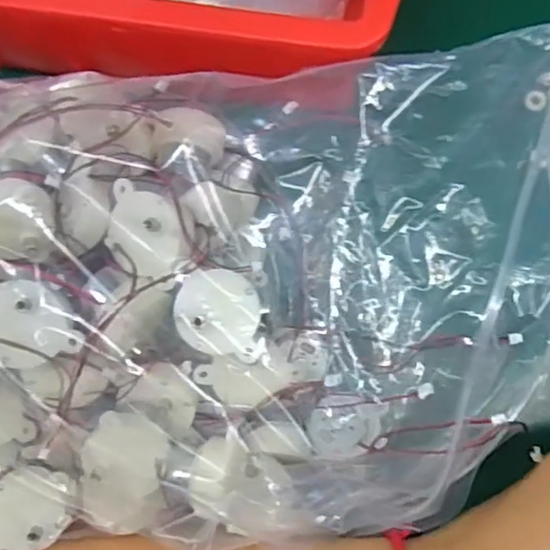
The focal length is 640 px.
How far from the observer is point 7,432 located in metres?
0.234

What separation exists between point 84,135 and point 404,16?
0.201m

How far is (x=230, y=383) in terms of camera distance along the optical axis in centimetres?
26.3

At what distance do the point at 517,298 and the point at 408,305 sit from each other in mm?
35

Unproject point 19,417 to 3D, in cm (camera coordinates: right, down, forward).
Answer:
(-9.8, 5.5, 24.1)

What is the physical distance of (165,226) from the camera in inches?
9.35

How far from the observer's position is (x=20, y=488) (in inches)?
9.68

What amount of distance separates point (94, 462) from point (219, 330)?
0.070m

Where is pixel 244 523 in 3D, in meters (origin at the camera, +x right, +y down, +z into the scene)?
(-0.011, 0.092, 0.232)

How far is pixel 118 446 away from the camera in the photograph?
0.237 m

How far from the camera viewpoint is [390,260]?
22.1cm

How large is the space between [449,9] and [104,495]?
0.307 m

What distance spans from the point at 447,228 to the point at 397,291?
0.027m

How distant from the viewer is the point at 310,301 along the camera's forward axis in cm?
22.6

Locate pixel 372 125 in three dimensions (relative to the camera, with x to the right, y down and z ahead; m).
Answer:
(0.035, -0.053, 0.228)

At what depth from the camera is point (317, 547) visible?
24.9 cm

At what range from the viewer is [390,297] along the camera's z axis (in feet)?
0.720

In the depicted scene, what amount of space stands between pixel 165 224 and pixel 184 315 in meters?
0.035
